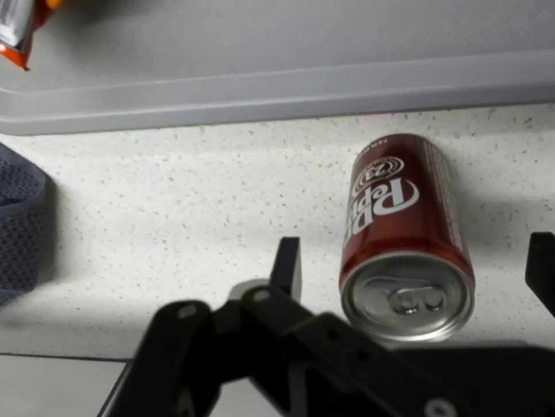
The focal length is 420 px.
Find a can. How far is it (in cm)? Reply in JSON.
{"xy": [407, 278], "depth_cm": 16.7}
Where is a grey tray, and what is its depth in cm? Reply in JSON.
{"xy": [144, 62], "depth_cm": 23.1}
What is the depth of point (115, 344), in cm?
38.8
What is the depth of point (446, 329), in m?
0.18
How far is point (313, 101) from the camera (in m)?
0.22
